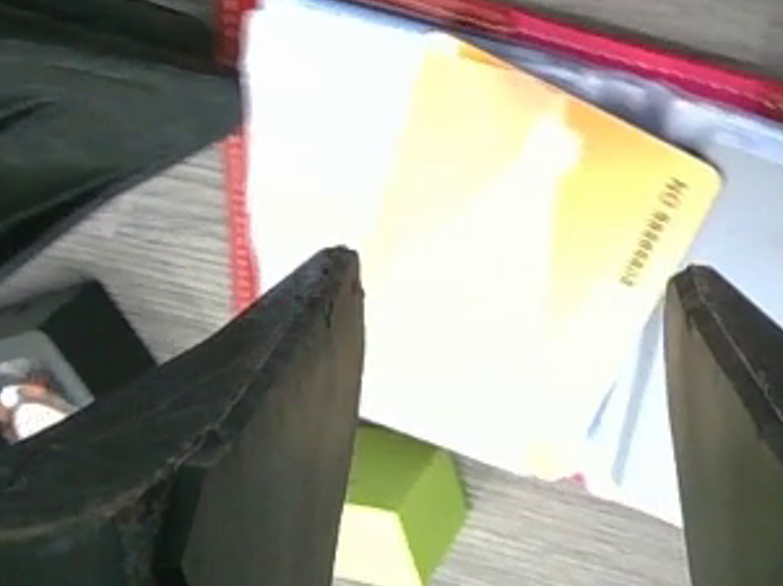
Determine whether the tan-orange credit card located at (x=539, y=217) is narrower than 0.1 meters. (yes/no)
yes
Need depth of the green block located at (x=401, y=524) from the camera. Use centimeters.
approx. 23.6 centimeters
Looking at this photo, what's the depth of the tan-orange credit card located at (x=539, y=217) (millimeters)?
approx. 200 millimeters
